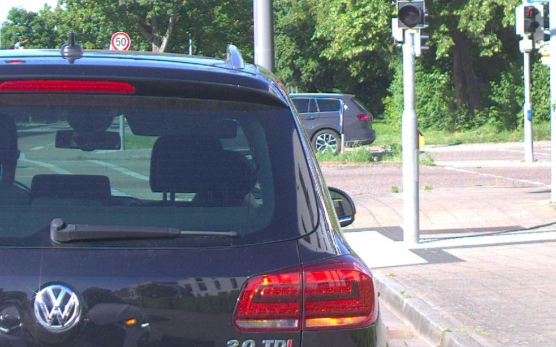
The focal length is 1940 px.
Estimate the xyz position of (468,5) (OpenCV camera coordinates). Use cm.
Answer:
(487, -427, 4969)

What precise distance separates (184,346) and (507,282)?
1064cm

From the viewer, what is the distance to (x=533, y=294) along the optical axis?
14222mm

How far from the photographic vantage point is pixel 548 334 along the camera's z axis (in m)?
12.0

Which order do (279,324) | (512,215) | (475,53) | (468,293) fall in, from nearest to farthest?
(279,324)
(468,293)
(512,215)
(475,53)

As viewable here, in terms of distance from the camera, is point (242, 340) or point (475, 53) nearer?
point (242, 340)

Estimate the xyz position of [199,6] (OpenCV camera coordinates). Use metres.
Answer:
(-2.80, -5.95, 69.19)

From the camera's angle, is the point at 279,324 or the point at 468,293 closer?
the point at 279,324

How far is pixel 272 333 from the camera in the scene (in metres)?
4.77

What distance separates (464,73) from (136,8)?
1700 centimetres

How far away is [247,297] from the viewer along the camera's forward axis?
189 inches

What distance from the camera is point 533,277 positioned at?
15551 mm

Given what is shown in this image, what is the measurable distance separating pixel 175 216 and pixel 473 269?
39.6 ft

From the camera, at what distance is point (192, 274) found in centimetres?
466

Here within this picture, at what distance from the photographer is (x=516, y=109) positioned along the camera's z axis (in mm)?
50466

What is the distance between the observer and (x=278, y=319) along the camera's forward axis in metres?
4.83

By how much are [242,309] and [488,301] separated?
369 inches

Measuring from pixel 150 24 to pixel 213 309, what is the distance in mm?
64100

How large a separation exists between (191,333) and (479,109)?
1881 inches

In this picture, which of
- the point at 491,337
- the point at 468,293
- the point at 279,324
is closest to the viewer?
the point at 279,324

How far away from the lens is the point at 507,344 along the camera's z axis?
37.7 feet

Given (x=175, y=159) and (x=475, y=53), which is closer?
(x=175, y=159)

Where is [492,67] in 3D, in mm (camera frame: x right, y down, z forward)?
(5795, -2859, 52713)
